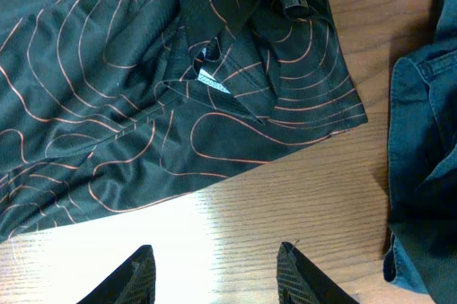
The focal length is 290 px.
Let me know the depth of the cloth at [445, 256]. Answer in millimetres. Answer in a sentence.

Relative to the camera, the cloth at [445, 256] sits at a depth of 196 millimetres.

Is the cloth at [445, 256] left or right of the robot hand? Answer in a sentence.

Measured against the claw, the cloth at [445, 256] lies right.

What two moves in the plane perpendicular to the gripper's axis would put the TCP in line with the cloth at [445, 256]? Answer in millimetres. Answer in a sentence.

The sideways and vertical offset from the gripper's axis to the cloth at [445, 256] is 157 millimetres right and 70 millimetres down.

